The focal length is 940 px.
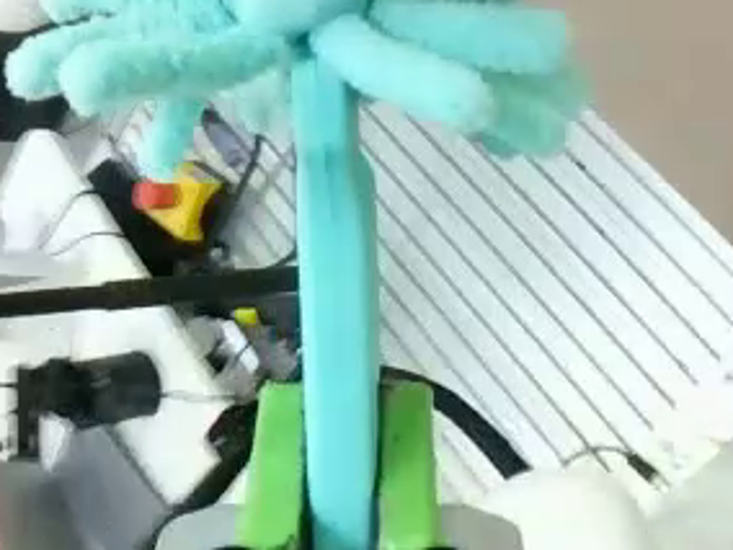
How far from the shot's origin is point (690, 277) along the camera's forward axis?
77.6 cm

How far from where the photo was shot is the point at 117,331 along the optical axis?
1105 millimetres

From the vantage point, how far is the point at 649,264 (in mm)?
801

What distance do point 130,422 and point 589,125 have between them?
641 mm

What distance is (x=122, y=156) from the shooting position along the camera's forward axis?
124.5 centimetres

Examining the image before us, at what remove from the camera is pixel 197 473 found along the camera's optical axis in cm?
102.0

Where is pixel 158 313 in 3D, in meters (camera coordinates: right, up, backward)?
(-0.240, -0.046, -1.060)

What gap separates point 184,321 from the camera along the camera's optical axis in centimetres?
114.3

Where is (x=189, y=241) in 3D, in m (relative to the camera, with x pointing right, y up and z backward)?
(-0.217, 0.040, -1.131)

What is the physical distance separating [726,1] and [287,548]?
0.598 meters

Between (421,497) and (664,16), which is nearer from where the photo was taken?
(421,497)

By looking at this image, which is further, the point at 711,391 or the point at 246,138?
the point at 246,138

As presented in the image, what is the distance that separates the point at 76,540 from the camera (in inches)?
44.40

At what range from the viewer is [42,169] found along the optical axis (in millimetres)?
1188

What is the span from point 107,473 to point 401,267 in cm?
46.7

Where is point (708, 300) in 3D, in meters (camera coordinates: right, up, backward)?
(0.294, -0.024, -0.765)

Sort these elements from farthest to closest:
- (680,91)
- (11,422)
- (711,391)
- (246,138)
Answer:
(11,422) > (246,138) > (711,391) > (680,91)

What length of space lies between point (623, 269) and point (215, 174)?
1.726 feet

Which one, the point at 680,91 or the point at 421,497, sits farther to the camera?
the point at 680,91

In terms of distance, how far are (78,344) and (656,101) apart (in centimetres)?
79.8

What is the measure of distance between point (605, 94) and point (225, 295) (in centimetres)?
34.0

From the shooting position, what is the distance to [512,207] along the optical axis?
885 mm

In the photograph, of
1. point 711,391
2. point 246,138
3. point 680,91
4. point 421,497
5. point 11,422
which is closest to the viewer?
point 421,497
